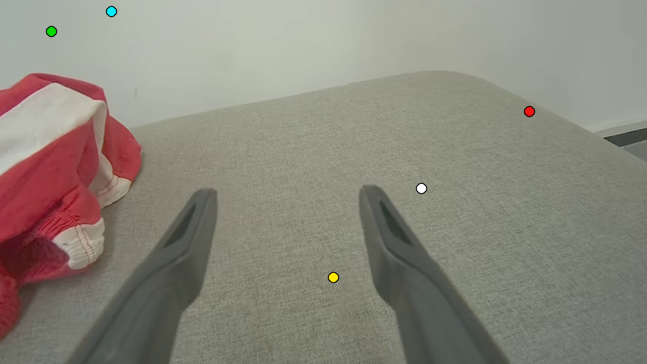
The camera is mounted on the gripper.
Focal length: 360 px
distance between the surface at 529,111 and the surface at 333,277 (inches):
12
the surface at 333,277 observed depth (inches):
8
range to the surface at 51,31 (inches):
20
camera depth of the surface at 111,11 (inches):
21
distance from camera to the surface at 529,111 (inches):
15
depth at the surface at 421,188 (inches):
11
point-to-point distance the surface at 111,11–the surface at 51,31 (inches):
4
